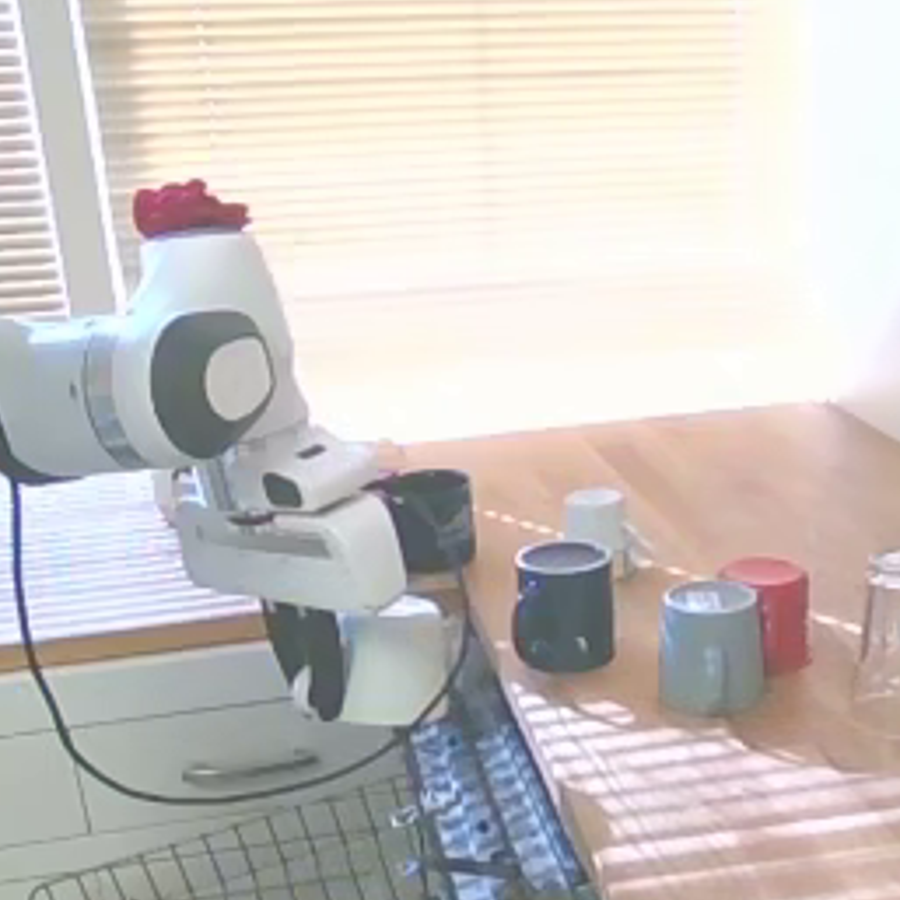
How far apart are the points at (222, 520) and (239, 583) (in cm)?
4.8
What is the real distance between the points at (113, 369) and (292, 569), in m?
0.20
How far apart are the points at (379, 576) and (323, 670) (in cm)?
11.7
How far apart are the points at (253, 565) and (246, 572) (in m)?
0.01
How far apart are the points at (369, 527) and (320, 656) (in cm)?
12.8
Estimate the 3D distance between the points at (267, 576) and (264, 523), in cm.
5.0
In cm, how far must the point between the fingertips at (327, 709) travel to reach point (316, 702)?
1.1
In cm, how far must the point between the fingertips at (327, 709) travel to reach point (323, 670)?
4.3
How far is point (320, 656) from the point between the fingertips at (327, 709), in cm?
5.6
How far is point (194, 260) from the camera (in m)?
0.83
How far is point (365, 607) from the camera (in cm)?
89.9
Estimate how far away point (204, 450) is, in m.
0.80
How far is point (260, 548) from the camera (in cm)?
94.4
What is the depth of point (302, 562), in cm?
92.0
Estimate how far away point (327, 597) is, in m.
0.92
